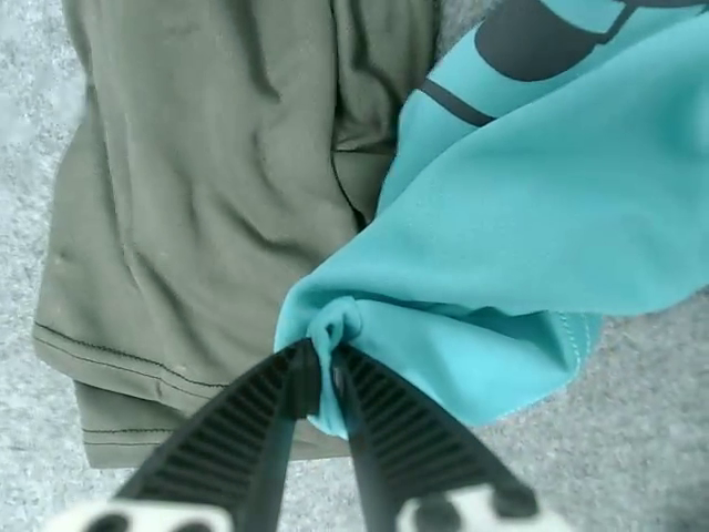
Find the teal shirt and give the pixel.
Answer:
(532, 255)

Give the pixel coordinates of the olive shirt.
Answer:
(201,188)

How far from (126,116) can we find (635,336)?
0.676 ft

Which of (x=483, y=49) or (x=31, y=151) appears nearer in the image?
(x=483, y=49)

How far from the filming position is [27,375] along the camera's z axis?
0.242 meters

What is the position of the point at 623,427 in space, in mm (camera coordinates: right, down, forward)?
(106, 63, 198)

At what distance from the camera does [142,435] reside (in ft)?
0.738

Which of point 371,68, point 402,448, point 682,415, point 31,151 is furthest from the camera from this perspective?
point 31,151

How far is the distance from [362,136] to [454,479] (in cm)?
12.2

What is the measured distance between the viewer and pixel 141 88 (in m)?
0.178

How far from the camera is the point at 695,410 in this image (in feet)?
0.630

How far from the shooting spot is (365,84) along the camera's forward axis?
6.74 inches

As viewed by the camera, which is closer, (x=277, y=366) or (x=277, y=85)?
(x=277, y=366)

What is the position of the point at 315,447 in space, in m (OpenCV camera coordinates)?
(-0.017, 0.079, 0.219)

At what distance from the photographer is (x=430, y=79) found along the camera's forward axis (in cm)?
15.9

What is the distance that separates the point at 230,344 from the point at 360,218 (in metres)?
0.079

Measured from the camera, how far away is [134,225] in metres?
0.203

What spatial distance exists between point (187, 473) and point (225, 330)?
133mm

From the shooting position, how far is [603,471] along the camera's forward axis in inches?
7.98
